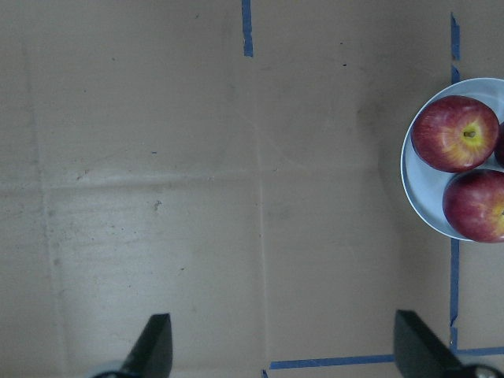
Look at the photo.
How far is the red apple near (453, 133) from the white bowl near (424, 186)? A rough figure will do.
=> 85 mm
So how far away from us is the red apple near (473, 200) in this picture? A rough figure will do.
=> 372 mm
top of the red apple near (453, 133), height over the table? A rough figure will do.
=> 71 mm
